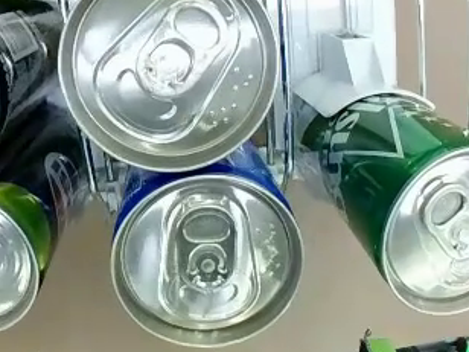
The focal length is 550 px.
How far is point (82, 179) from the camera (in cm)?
25.7
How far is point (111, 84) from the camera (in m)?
0.12
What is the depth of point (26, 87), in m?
0.17
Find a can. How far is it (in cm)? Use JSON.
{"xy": [169, 66], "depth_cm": 12.3}
